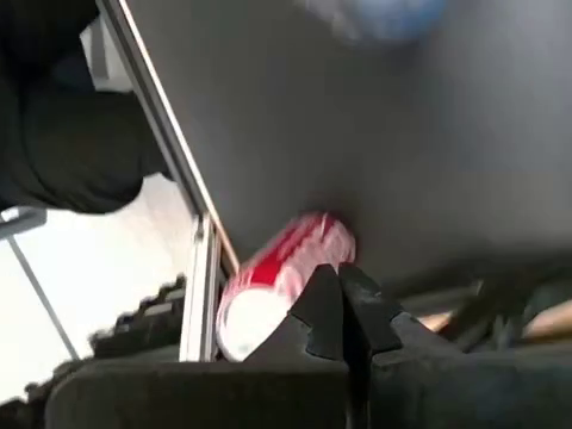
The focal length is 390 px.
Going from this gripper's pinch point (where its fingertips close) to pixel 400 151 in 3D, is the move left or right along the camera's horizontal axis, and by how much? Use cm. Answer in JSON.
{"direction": "right", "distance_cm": 6.7}

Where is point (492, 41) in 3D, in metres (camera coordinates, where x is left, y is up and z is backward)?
(-0.124, 0.104, -0.229)

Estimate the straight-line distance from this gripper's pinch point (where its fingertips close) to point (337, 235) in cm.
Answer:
16.7

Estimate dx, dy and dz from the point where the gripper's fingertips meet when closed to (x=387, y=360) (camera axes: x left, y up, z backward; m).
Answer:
(-0.003, -0.003, 0.050)

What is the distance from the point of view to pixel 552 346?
0.224m

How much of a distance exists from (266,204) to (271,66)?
0.105m

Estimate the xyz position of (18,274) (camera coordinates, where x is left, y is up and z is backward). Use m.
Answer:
(0.994, -0.224, -1.438)

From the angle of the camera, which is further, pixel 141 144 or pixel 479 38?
pixel 141 144

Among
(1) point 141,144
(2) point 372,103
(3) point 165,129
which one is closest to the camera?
(2) point 372,103

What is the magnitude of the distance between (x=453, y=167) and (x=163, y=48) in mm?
238

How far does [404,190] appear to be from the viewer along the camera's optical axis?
0.891 feet

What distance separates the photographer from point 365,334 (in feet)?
0.223

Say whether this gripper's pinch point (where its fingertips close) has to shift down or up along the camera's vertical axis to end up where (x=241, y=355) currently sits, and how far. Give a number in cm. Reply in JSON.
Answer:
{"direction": "down", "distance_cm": 5.8}

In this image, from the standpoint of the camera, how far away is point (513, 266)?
0.259 metres

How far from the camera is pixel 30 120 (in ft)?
2.105

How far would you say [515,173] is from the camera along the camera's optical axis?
0.244m

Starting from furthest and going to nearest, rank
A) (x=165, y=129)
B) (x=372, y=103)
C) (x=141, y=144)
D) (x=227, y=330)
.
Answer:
(x=141, y=144) > (x=165, y=129) > (x=372, y=103) > (x=227, y=330)

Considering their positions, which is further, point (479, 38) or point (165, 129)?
point (165, 129)

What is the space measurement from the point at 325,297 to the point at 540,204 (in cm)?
22.4

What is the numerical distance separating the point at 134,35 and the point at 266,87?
0.122 metres

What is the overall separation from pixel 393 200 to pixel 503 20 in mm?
127

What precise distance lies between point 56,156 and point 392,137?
1.963 ft

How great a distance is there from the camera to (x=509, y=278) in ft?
0.815

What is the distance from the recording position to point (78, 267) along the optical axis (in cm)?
134.1

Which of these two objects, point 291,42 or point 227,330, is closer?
point 227,330

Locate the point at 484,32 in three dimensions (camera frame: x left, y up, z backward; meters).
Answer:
(-0.119, 0.109, -0.229)

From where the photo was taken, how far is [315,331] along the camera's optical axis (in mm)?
67
